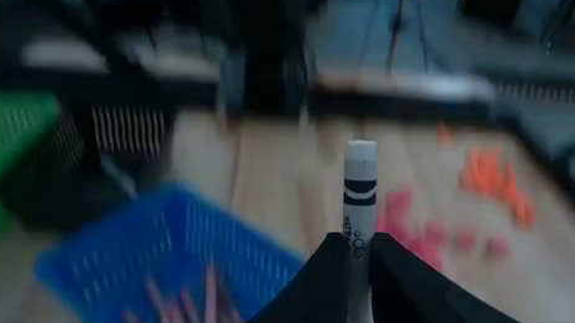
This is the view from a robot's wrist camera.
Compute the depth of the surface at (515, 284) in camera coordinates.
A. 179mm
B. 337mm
B.
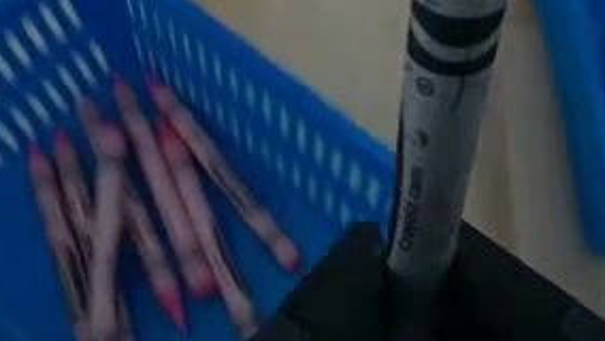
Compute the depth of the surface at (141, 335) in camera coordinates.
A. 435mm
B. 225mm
B.
